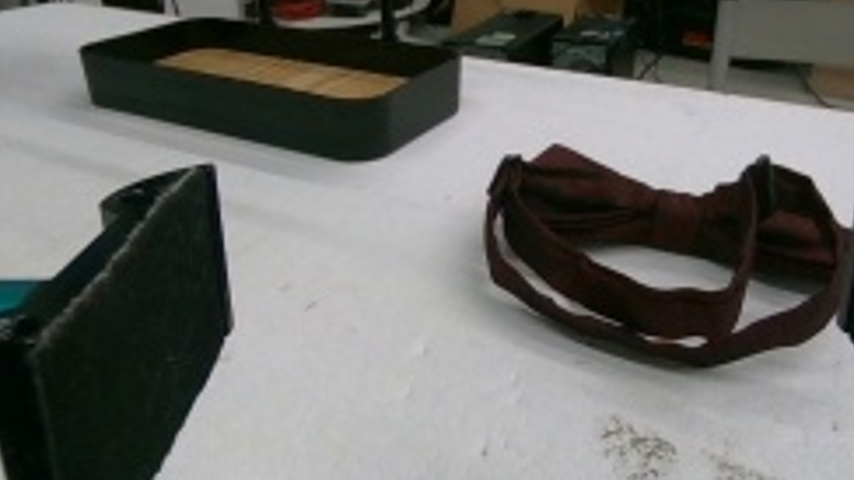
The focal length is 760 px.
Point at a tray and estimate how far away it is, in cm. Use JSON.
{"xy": [323, 96], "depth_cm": 33.6}
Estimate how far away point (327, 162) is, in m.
0.34
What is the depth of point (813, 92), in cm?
252.1
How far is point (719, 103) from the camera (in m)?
0.42
